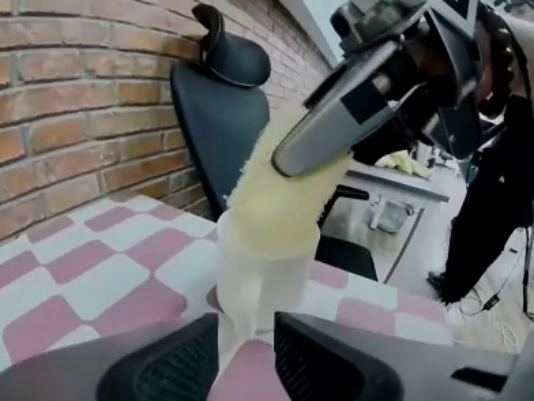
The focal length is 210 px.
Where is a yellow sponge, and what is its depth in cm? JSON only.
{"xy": [275, 210], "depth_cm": 14.9}
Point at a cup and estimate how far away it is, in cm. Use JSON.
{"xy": [258, 285], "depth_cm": 14.4}
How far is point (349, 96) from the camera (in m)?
0.098
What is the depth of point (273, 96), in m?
0.944
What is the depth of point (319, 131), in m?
0.113
